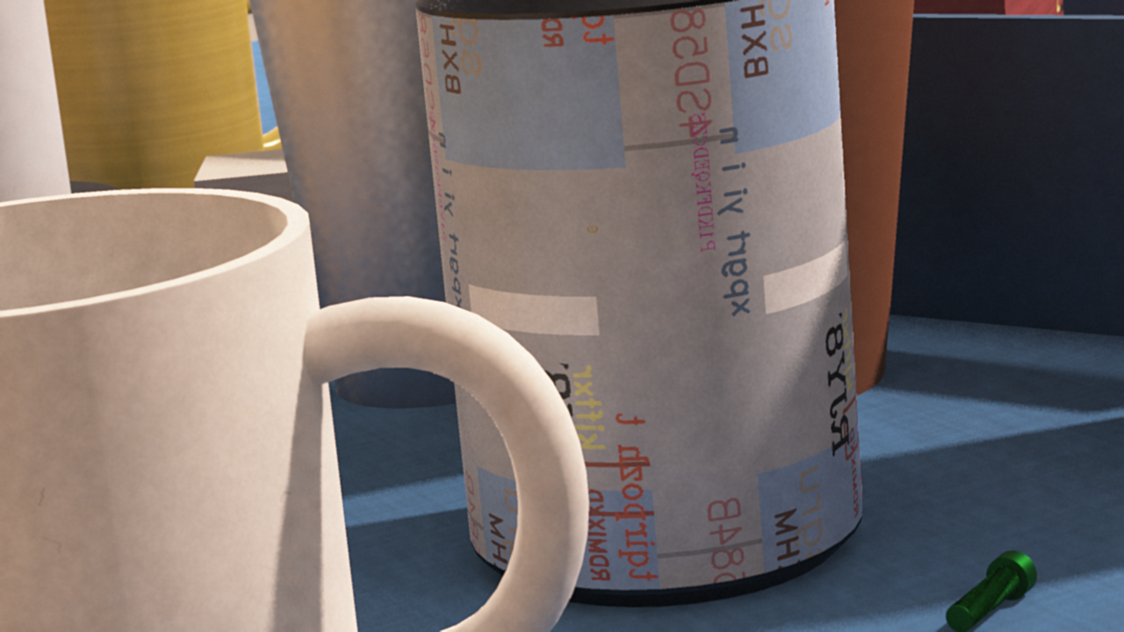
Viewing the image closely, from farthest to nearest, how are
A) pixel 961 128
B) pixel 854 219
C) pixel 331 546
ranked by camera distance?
pixel 961 128 > pixel 854 219 > pixel 331 546

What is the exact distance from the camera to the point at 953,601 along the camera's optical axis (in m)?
0.401

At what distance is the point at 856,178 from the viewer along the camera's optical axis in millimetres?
501

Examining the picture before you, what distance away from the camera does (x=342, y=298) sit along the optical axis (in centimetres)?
53.8

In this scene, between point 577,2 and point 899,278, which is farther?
point 899,278

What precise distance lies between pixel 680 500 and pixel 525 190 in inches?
2.36

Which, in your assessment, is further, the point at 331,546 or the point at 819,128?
the point at 819,128

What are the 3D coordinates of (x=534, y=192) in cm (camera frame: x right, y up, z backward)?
(-0.5, 2.1, -39.2)

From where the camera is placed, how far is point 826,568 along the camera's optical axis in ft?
1.380

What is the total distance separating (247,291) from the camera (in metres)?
0.309

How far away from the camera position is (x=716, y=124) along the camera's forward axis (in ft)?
1.267

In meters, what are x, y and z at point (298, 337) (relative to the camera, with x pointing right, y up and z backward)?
(-0.036, -0.003, -0.321)

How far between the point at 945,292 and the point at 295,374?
11.22 inches

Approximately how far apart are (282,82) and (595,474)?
0.164m

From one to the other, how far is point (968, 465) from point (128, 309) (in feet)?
0.728

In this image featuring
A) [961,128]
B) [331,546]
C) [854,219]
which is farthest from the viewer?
[961,128]

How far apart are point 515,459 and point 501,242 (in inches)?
3.16

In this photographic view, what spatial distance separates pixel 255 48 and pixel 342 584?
0.872m

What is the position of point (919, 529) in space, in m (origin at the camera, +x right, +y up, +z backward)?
(0.067, -0.040, -0.436)

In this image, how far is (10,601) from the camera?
0.301 metres

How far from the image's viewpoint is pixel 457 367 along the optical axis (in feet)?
1.053

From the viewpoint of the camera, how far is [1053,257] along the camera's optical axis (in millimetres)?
553

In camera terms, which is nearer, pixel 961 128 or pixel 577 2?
pixel 577 2
